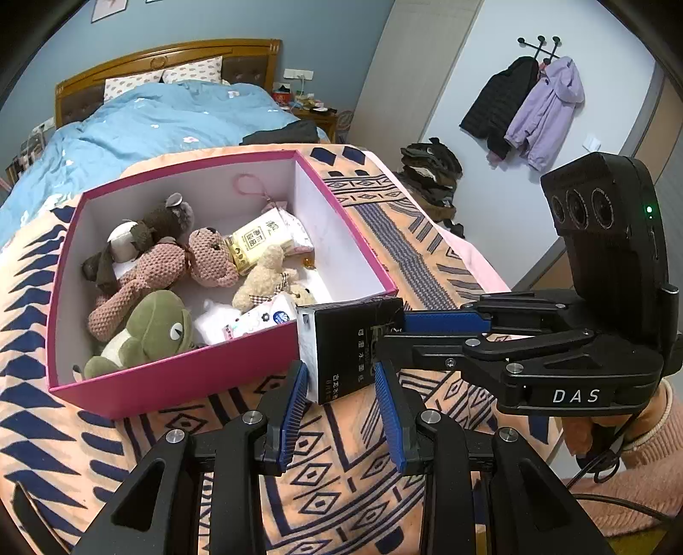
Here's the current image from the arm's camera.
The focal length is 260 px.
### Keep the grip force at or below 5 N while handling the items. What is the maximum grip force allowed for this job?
5 N

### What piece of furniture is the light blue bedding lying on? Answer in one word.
Bed

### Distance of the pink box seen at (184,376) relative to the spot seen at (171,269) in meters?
0.112

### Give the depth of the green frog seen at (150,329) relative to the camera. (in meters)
0.179

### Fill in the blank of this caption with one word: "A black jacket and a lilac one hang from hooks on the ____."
Wall

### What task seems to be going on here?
Moving a small black box with grippers

